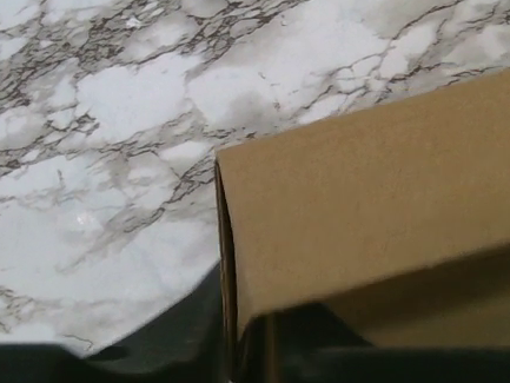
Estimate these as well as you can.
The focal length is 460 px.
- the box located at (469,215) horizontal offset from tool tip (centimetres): 4.8 right
